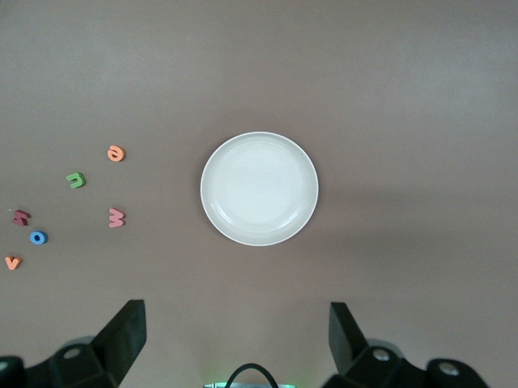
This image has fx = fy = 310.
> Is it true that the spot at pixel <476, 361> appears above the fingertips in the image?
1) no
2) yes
1
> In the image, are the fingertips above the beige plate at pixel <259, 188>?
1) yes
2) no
2
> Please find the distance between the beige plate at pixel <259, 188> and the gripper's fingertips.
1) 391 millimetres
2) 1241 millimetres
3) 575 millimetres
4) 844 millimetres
1
